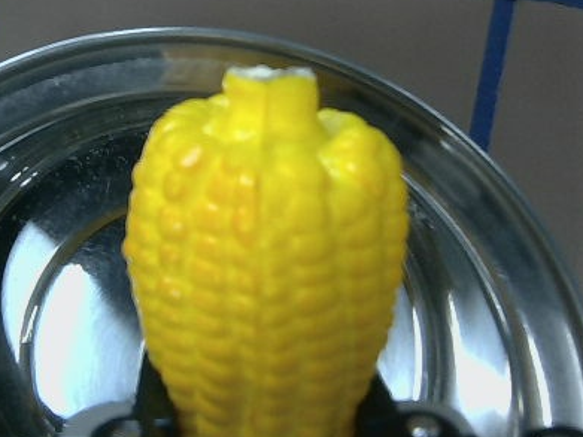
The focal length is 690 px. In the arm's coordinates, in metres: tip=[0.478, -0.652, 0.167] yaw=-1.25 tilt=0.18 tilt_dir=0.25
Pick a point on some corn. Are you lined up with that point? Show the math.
Corn: pixel (267, 218)
Where the gripper would land: (251, 372)
Error right in the picture ≈ -0.001 m
Error up in the picture ≈ 0.038 m
Picture right, in the arm's axes = (cos(yaw), sin(yaw)) = (cos(-1.25), sin(-1.25)) = (0.315, -0.949)
Picture up, in the arm's axes = (-sin(yaw), cos(yaw)) = (0.949, 0.315)
Move = error right × picture right + error up × picture up = -0.001 × (0.315, -0.949) + 0.038 × (0.949, 0.315) = (0.036, 0.013) m
Goal = tip + move = (0.478, -0.652) + (0.036, 0.013) = (0.514, -0.639) m
Distance to move = √(0.036² + 0.013²) = 0.038 m
Lined up (within 0.02 m)? 0.038 ≥ 0.02, so no
